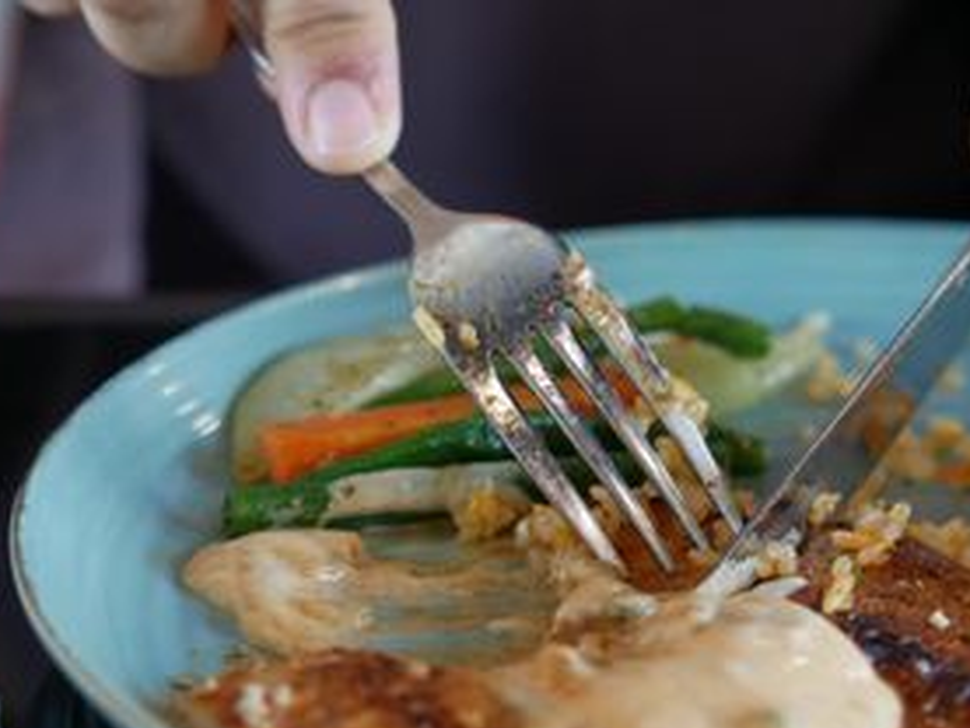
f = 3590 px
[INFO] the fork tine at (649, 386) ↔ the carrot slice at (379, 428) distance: 5.9 cm
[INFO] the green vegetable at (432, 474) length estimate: 10.0 cm
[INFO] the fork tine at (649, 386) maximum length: 5.7 cm
